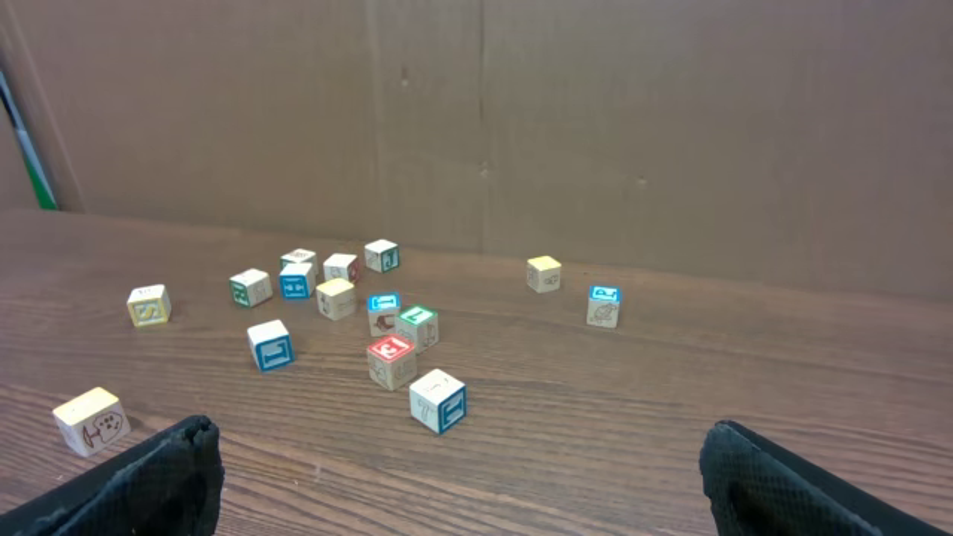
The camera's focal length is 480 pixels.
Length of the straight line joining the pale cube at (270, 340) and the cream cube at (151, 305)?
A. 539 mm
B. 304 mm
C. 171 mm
C.
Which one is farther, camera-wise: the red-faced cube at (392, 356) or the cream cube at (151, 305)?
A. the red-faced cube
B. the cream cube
B.
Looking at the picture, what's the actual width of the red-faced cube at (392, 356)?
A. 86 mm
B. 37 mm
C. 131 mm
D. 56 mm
B.
